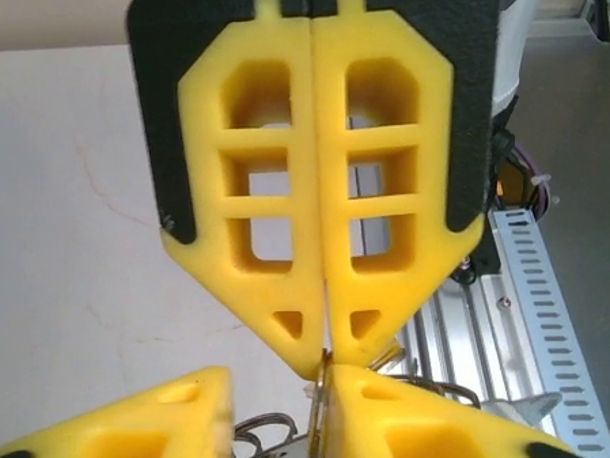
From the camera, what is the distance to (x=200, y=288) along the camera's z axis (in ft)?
1.682

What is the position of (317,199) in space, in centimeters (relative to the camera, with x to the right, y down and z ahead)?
(0.2, -0.5, 8.2)

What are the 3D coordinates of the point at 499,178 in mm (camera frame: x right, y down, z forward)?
(204, -54, 574)

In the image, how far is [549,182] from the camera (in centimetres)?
57.6

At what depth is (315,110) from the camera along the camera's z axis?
0.250 feet

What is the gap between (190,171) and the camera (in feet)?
0.262

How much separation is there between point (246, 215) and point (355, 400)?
0.032 m

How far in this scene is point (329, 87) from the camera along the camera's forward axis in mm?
75

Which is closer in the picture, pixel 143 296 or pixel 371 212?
pixel 371 212

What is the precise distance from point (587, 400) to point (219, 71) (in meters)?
0.473

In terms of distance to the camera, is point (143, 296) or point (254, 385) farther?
point (143, 296)

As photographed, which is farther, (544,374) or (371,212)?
(544,374)

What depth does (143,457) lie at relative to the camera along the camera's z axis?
2.93 inches

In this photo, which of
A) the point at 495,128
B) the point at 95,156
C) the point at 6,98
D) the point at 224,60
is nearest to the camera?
the point at 224,60

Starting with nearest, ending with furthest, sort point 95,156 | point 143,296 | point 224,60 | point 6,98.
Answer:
point 224,60, point 143,296, point 95,156, point 6,98

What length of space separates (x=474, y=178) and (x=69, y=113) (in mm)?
673

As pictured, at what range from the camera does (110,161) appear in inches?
23.90

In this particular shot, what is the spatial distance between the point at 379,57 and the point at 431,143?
1.5 centimetres

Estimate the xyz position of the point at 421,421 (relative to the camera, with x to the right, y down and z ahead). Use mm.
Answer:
(16, 26, 74)

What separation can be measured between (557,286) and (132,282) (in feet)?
1.314

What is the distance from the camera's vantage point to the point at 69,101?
0.666 m

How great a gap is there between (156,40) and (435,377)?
1.442 ft

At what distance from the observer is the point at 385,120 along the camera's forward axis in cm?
8.9
